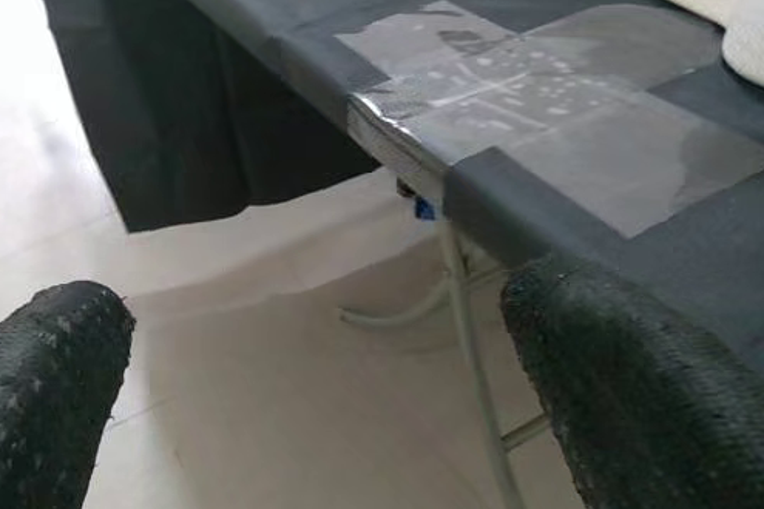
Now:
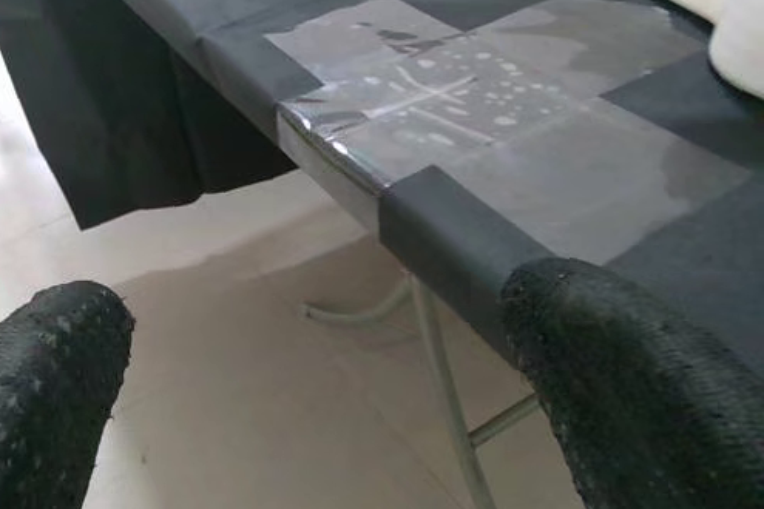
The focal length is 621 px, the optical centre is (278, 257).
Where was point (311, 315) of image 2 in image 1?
[345, 319]
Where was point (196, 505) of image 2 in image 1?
[229, 498]
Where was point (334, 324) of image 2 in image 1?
[367, 329]
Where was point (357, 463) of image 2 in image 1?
[387, 465]
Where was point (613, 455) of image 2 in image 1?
on the gripper
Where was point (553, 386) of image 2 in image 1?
on the gripper
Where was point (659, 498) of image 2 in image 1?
on the gripper
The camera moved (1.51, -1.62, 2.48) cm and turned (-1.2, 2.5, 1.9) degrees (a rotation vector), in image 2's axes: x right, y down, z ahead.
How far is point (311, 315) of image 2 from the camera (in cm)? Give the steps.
In image 1: (345, 319)
Lens distortion: small
With the camera's turn undone = (345, 319) rotated by (1.2, -2.5, -1.9) degrees = (319, 304)
Parallax in y = 304 - 315 = -11 px
Pixels from centre = 304 - 257 = 47 px
Depth = (focal length * move down - pixels from centre * move ahead) / parallax = (621 * (-1.62) - 47 * 2.48) / (-11) = (-1006.02 - 116.56) / (-11) = -1122.58 / (-11) = 102.1 cm
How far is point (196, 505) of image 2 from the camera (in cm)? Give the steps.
In image 1: (229, 498)
Lens distortion: small
With the camera's turn undone = (229, 498) rotated by (1.2, -2.5, -1.9) degrees = (210, 486)
Parallax in y = 486 - 505 = -19 px
Pixels from centre = 486 - 257 = 229 px
Depth = (focal length * move down - pixels from centre * move ahead) / parallax = (621 * (-1.62) - 229 * 2.48) / (-19) = (-1006.02 - 567.92) / (-19) = -1573.94 / (-19) = 82.8 cm
